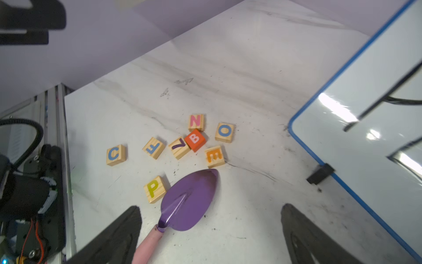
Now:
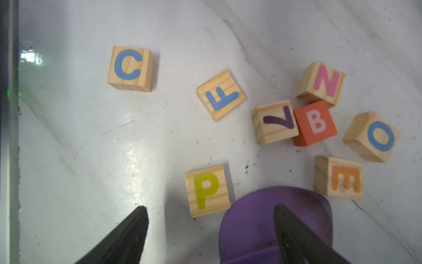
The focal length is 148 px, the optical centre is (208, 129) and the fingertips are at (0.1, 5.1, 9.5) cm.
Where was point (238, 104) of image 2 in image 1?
[161, 147]
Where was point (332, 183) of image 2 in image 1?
[208, 159]
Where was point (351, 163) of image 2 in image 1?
[214, 147]
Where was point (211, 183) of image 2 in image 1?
[155, 184]
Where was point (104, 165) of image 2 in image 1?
[110, 201]
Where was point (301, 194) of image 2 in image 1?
[200, 172]
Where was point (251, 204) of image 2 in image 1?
[175, 186]
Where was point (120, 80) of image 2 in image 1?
[111, 161]
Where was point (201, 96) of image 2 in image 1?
[145, 151]
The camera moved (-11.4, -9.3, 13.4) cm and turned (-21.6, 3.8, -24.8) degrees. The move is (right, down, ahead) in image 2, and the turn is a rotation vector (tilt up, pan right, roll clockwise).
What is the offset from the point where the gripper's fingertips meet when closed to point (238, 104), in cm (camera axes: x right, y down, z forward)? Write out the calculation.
In image 1: (161, 147)
Lens distortion: small
Corrected for the turn = (161, 147) rotated by (21.6, -3.8, 24.8) degrees = (156, 66)
Parallax in x = 156 - 238 = -82 px
Pixels from centre = 156 - 208 = -52 px
Depth = (focal length * move right - pixels from centre * move ahead) / parallax = (148 * (-11.4) - (-52) * 13.4) / (-82) = (-1687.2 - (-696.8)) / (-82) = -990.4 / (-82) = 12.1 cm
Right of the camera = (x - centre x) * depth / focal length = (238 - 208) * 12.1 / 148 = 2.5 cm
Down from the camera = (y - centre y) * depth / focal length = (104 - 129) * 12.1 / 148 = -2.0 cm
Offset = (right, down, depth) - fingertips = (2.5, -2.0, 12.1) - (0.1, 5.1, 9.5) = (2.4, -7.1, 2.6) cm
Would closing now pinch that exact spot? no
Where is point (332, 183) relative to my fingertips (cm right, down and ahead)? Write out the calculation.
In image 1: (208, 159)
Lens distortion: small
Corrected for the turn = (208, 159) rotated by (21.6, -3.8, 24.8) degrees = (198, 99)
Parallax in x = 198 - 332 = -134 px
Pixels from centre = 198 - 208 = -10 px
Depth = (focal length * move right - pixels from centre * move ahead) / parallax = (148 * (-11.4) - (-10) * 13.4) / (-134) = (-1687.2 - (-134)) / (-134) = -1553.2 / (-134) = 11.6 cm
Right of the camera ≈ 9.8 cm
Down from the camera ≈ 3.9 cm
Offset = (right, down, depth) - fingertips = (9.8, 3.9, 11.6) - (0.1, 5.1, 9.5) = (9.7, -1.2, 2.1) cm
Would closing now pinch that exact spot? no
